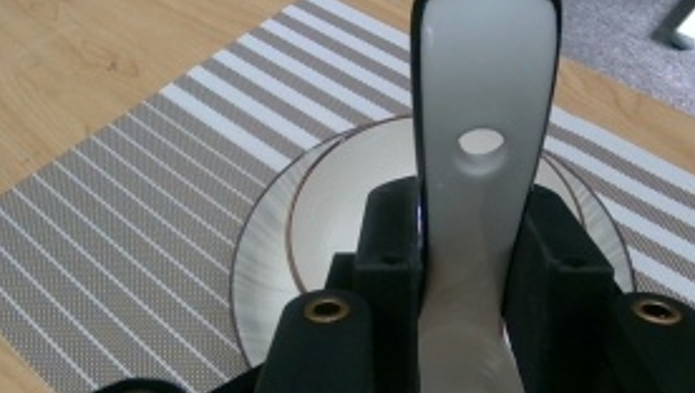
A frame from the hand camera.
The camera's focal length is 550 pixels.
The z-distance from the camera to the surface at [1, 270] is twelve inches.
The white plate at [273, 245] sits eleven inches from the camera.
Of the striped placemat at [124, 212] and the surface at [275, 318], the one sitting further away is the striped placemat at [124, 212].
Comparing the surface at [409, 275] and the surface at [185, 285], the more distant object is the surface at [185, 285].
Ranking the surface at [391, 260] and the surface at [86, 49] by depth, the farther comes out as the surface at [86, 49].
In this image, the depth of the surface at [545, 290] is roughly three inches.
